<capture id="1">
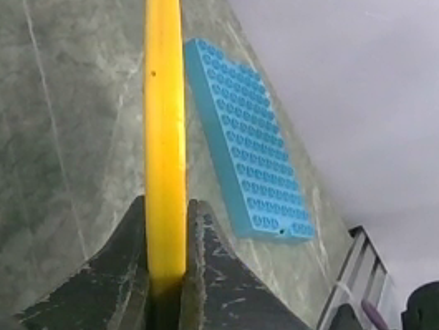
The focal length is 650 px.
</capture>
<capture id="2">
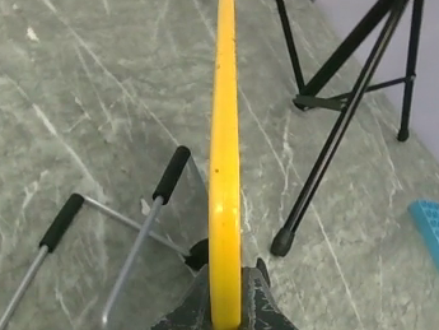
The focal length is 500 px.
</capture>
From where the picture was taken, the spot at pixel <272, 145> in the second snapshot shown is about 59 cm away.
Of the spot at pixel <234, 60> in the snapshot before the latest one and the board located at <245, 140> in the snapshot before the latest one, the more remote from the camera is the spot at pixel <234, 60> in the snapshot before the latest one.
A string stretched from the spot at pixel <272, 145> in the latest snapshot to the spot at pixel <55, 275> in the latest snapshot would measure 31 cm.
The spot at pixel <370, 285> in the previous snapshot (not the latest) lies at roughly 79 cm from the camera.
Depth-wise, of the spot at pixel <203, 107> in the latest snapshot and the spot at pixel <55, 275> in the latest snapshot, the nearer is the spot at pixel <55, 275> in the latest snapshot.
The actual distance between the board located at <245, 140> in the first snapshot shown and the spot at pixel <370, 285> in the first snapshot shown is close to 29 cm.
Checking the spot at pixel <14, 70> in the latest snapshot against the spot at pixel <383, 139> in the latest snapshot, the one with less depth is the spot at pixel <14, 70> in the latest snapshot.
